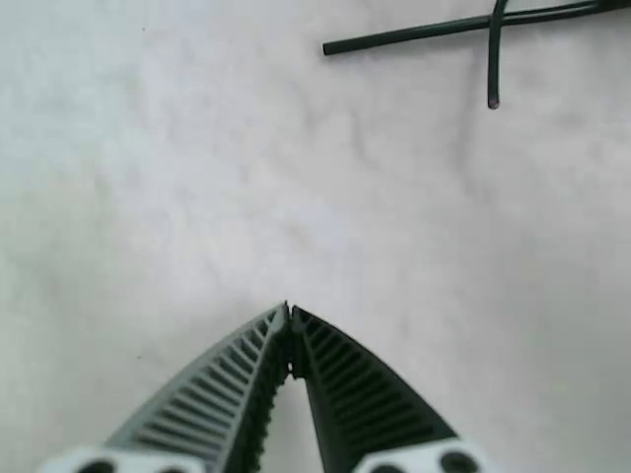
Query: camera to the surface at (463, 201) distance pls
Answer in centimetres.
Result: ~12.6 centimetres.
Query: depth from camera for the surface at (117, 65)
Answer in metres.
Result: ~0.146 metres.
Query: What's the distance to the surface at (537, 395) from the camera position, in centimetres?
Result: ~12.0 centimetres.
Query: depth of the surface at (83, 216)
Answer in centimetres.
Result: ~14.2 centimetres.
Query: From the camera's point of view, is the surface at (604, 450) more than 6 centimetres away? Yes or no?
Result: Yes.
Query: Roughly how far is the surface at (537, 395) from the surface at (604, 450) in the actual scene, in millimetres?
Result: ~22 millimetres.
